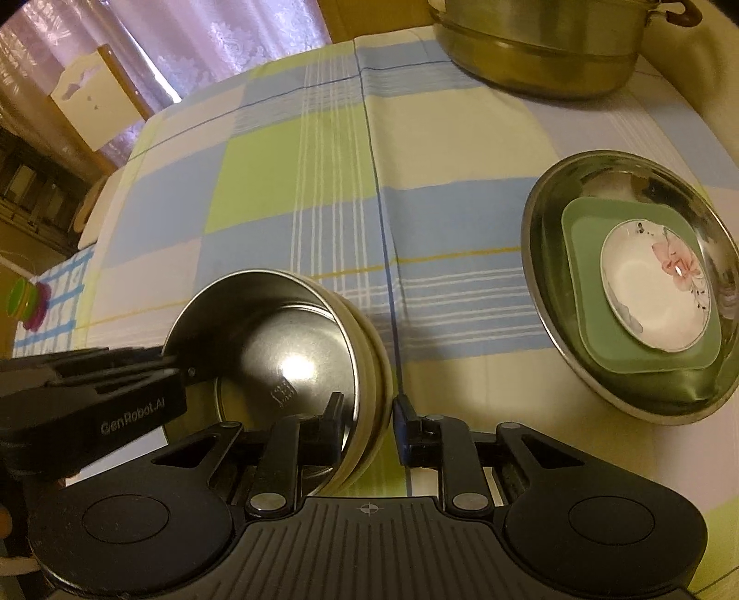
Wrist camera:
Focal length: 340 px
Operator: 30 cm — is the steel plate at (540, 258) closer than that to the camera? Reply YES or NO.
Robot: YES
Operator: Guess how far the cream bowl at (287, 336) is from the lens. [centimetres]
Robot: 17.6 cm
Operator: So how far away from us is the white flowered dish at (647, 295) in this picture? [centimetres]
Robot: 19.3 cm
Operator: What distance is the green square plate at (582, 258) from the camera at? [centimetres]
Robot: 21.8 cm
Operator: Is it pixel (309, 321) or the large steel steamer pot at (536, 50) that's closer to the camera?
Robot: pixel (309, 321)
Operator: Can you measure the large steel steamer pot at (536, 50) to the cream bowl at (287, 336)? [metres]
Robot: 0.334 m
